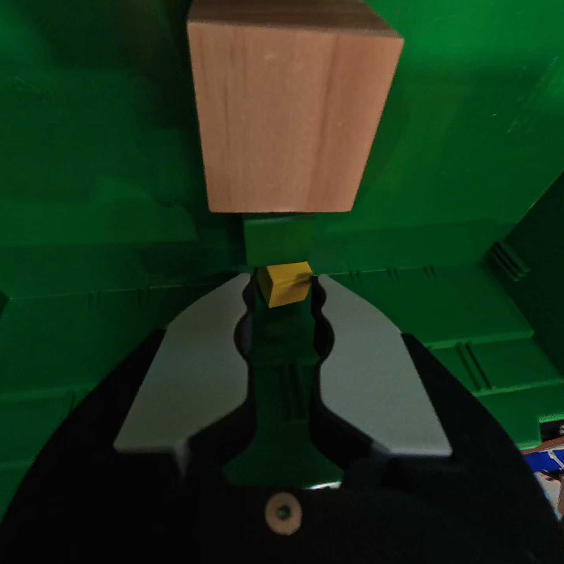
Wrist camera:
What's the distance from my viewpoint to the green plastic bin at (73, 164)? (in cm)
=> The depth is 11.0 centimeters.
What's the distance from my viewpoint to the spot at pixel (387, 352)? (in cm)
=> The depth is 8.7 centimeters.
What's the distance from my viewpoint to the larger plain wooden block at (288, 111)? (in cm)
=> The depth is 6.7 centimeters.
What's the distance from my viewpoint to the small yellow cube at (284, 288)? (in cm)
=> The depth is 14.1 centimeters.
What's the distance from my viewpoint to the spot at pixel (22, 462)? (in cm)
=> The depth is 11.9 centimeters.
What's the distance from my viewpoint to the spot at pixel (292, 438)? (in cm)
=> The depth is 13.0 centimeters.
